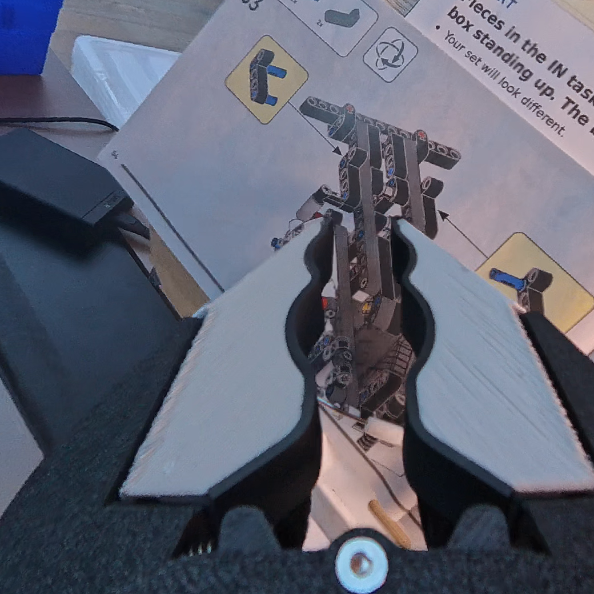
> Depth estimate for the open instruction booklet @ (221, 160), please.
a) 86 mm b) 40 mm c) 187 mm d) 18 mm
c) 187 mm
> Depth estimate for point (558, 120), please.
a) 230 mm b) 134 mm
b) 134 mm
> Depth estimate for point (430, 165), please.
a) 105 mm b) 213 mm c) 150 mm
c) 150 mm
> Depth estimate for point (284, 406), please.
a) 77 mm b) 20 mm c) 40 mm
a) 77 mm
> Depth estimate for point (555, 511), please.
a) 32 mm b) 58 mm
b) 58 mm
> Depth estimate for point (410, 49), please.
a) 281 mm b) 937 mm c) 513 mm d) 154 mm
d) 154 mm
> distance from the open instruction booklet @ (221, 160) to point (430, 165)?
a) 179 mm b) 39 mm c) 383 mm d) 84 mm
d) 84 mm
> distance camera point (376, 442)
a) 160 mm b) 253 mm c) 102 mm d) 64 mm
a) 160 mm
